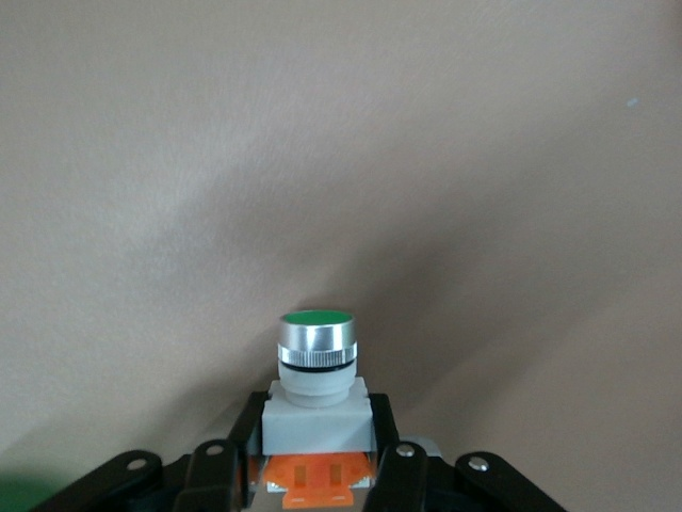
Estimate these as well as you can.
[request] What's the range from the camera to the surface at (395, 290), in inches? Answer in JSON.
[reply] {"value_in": 6.8}
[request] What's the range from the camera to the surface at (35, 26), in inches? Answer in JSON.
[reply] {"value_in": 5.7}
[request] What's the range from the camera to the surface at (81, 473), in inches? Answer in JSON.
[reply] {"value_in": 6.5}
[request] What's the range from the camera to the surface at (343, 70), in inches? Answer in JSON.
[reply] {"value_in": 6.3}
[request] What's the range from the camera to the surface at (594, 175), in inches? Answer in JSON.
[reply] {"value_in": 7.0}
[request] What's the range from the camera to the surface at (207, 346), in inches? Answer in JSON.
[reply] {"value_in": 6.5}
